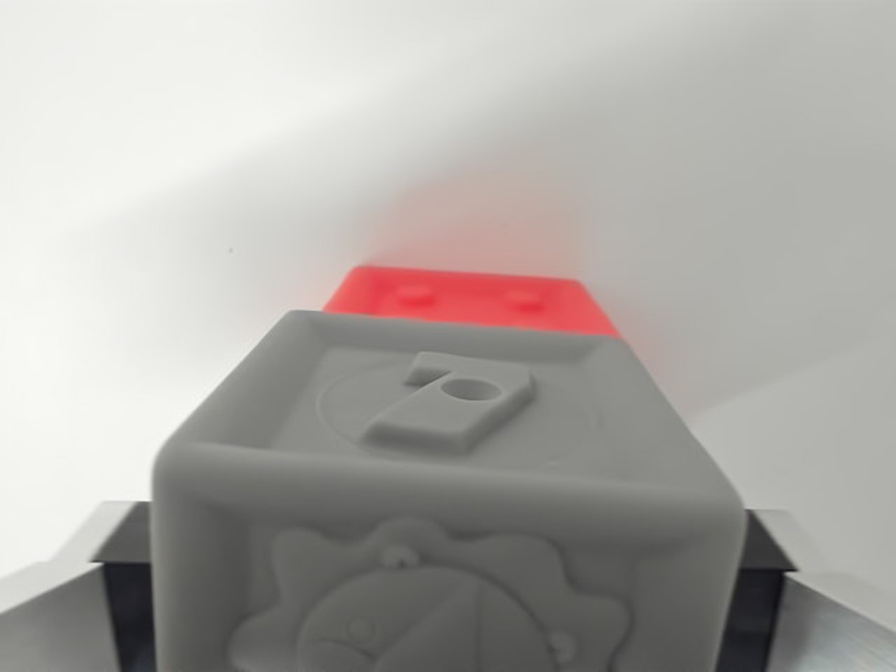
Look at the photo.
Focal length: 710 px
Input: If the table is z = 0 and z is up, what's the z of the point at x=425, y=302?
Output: approx. 1.9 cm
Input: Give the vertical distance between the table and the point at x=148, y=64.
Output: approx. 0.0 cm
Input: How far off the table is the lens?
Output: approx. 16.2 cm
